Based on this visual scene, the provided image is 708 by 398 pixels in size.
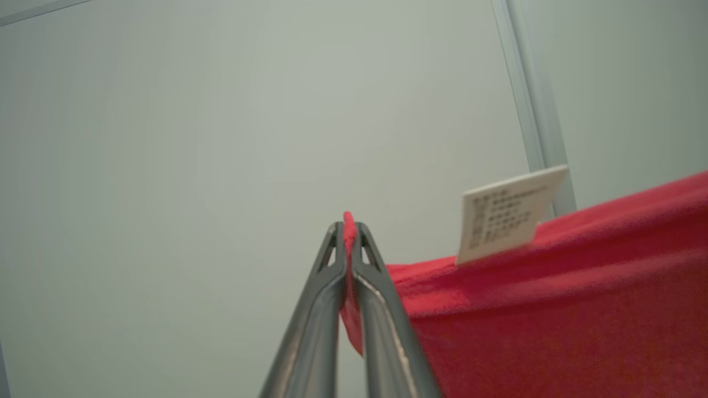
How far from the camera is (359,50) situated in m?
0.439

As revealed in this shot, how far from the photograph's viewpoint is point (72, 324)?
422mm

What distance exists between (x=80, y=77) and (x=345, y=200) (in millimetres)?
497

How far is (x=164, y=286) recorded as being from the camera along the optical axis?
43.1cm

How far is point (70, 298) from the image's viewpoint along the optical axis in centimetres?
42.2

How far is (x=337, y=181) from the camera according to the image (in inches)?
17.45

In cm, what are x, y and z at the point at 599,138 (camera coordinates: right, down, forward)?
(41.3, -12.4, 43.7)

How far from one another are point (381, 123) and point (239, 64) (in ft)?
0.835

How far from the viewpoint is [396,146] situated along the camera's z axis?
1.453ft

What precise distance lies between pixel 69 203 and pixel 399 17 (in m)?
0.630

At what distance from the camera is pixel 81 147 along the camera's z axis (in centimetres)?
42.7

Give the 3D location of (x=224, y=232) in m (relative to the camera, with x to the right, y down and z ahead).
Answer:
(-0.212, 0.034, 0.438)

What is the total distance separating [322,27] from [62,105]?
1.508 ft

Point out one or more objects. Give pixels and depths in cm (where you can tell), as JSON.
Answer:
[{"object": "white label", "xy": [509, 212]}, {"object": "pale wall", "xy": [166, 139], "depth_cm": 43.4}]

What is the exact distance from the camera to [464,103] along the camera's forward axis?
442 millimetres
